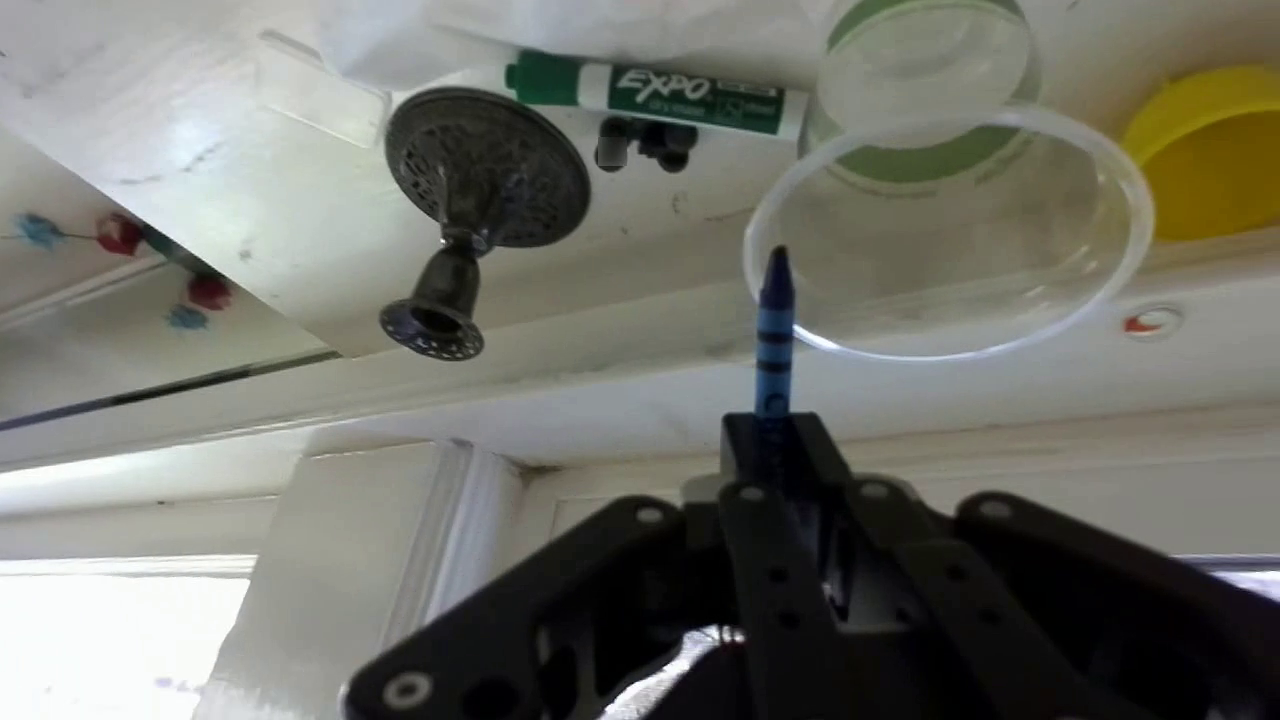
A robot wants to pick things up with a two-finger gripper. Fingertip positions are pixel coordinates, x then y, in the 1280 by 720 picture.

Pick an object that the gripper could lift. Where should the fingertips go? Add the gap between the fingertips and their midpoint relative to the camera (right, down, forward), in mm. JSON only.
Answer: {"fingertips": [[372, 257], [519, 302]], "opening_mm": 65, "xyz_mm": [-86, -37, 323]}

